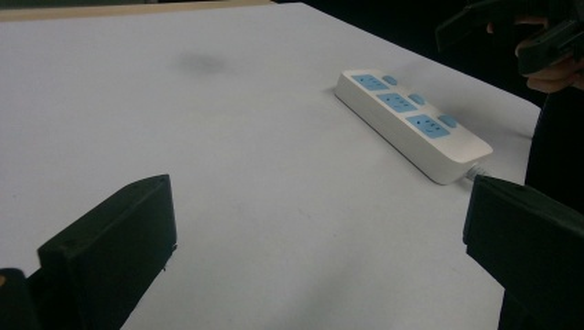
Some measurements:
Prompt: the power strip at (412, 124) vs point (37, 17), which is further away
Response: Point (37, 17)

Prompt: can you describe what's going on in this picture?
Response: a white power strip with light blue sockets and switches sits on a pale tabletop. dark gripper jaws poke in from the lower left and right, and part of a hand holding something dark shows at the top right. the rest of the table looks mostly empty.

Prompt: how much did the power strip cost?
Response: can't tell from the photo

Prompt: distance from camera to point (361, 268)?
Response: Approx. 18.9 centimetres

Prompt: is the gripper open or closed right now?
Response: it's open

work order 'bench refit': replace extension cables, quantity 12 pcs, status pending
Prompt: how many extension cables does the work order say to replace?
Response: 12 pcs

